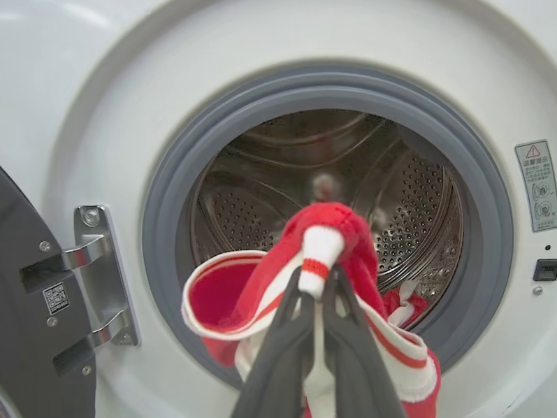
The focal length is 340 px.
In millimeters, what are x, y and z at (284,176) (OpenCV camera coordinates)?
(10, -50, 537)

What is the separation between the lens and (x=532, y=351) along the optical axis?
290mm

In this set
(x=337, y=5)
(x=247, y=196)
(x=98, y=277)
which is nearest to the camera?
(x=337, y=5)

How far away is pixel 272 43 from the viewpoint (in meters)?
0.24

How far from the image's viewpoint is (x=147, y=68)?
0.25 metres

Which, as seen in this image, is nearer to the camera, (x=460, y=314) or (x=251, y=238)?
(x=460, y=314)

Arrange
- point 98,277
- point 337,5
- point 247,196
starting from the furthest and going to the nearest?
point 247,196 > point 98,277 > point 337,5

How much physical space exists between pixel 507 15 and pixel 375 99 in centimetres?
10.1

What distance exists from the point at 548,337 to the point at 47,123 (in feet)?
1.48

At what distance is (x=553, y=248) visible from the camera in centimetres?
26.2

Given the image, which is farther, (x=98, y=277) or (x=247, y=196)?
(x=247, y=196)

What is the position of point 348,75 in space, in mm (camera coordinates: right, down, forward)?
(49, -94, 235)

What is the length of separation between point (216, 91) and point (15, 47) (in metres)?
0.14

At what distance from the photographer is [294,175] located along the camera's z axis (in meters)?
0.53

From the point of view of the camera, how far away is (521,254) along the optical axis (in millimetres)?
268

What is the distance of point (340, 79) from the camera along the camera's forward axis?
9.34 inches

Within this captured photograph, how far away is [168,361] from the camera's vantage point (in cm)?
33.5

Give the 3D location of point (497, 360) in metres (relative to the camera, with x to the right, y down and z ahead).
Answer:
(0.213, 0.149, 0.302)

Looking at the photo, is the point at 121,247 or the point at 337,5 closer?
the point at 337,5

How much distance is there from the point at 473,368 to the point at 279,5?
1.181 feet

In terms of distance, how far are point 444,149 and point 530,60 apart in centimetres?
8.3

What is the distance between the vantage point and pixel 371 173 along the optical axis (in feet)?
1.70

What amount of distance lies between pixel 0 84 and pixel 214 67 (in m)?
0.15
